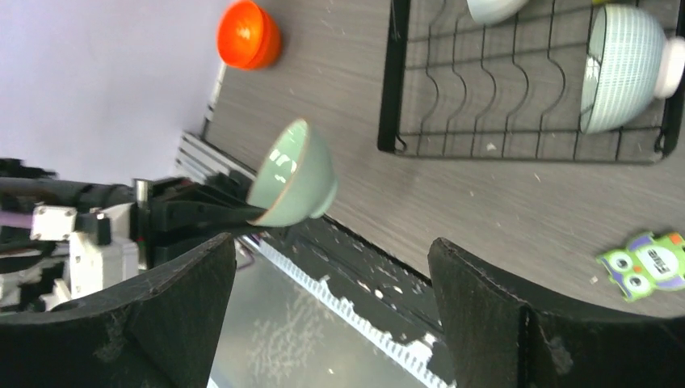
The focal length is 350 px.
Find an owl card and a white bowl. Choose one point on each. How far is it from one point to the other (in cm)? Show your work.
Owl card: pixel (645, 267), depth ≈ 33.4 cm
White bowl: pixel (636, 60), depth ≈ 27.2 cm
Gap across the image ≈ 18.6 cm
Depth gap = 33.4 - 27.2 = 6.2 cm
Total distance = √(gap across the image² + depth gap²) = √(18.6² + 6.2²) = 19.6 cm
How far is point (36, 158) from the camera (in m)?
0.645
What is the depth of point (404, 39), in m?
0.473
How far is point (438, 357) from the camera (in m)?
0.471
